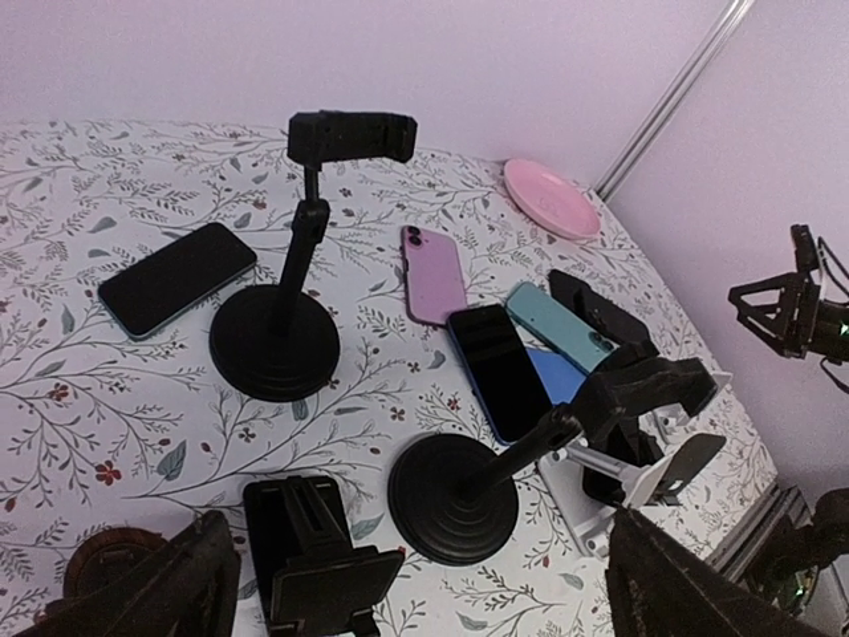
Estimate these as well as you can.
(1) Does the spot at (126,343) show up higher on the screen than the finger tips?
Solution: Yes.
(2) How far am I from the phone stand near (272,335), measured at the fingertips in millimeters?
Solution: 290 mm.
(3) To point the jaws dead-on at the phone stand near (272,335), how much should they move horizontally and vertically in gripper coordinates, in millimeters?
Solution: Left 121 mm and down 83 mm.
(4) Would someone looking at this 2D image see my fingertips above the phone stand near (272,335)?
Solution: No.
